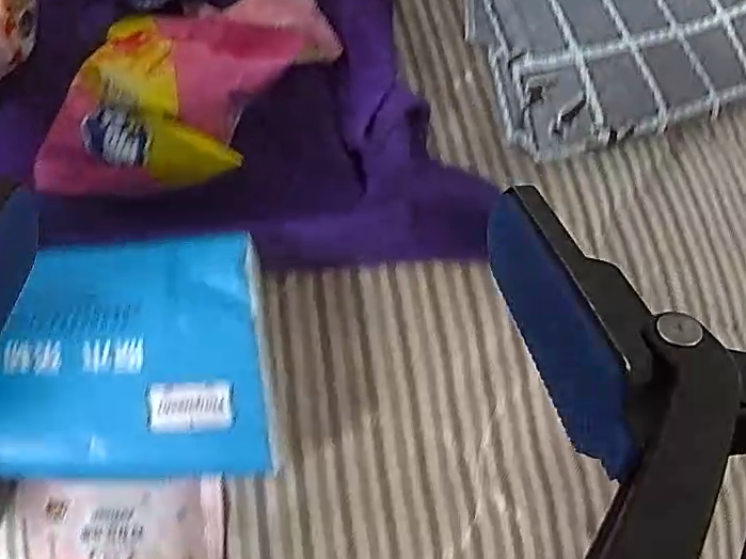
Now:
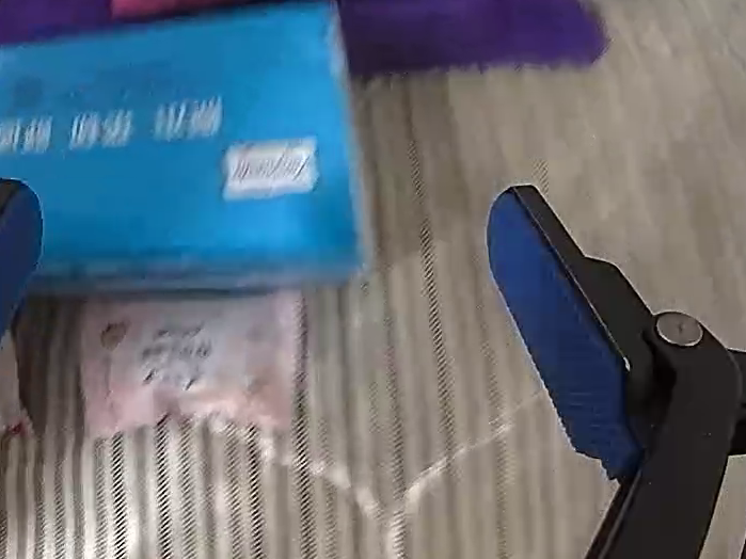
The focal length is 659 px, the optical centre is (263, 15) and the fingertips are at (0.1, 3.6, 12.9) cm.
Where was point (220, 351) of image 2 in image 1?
[152, 532]
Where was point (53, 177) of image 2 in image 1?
out of view
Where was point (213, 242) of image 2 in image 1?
[142, 459]
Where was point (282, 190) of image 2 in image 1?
[203, 425]
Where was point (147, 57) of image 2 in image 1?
[73, 281]
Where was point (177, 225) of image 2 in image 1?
[109, 445]
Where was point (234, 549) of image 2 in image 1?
out of view
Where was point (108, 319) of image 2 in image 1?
[50, 496]
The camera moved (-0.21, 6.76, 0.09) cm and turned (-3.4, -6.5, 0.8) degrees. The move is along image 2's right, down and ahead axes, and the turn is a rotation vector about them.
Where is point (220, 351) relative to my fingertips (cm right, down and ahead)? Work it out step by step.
Match in image 1: (152, 532)
Lens distortion: too large to triangulate
Depth by eye ≈ 19.4 cm
Right of the camera ≈ -1.4 cm
Down from the camera ≈ 10.9 cm
From the fingertips = (right, down, depth) − fingertips = (-1.4, 10.9, 19.4) − (0.1, 3.6, 12.9) = (-1.5, 7.3, 6.5) cm
Would the fingertips close on that exact spot? no
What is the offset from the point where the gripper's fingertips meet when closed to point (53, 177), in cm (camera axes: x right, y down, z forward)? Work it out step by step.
Match in image 1: out of view, so can't triangulate
Depth by eye ≈ 19.5 cm
Right of the camera ≈ -6.6 cm
Down from the camera ≈ 5.1 cm
From the fingertips = (right, down, depth) − fingertips = (-6.6, 5.1, 19.5) − (0.1, 3.6, 12.9) = (-6.7, 1.5, 6.6) cm
Would the fingertips close on that exact spot? no
